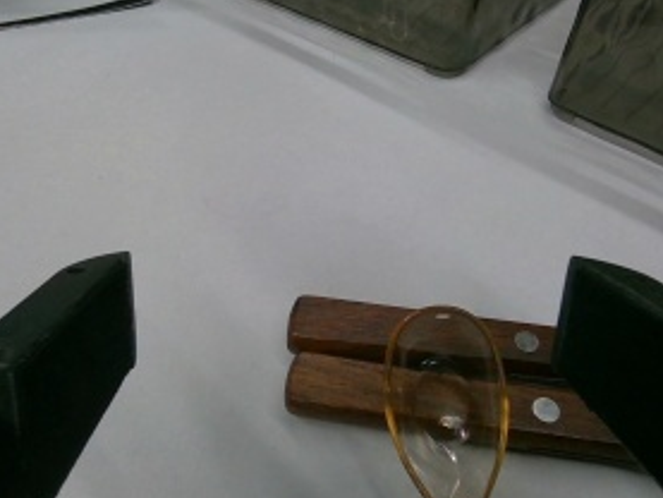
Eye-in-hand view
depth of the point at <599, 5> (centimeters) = 17
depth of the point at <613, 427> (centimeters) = 9
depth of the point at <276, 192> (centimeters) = 19
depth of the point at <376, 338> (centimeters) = 14
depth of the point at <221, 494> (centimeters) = 12
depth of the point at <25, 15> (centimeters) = 29
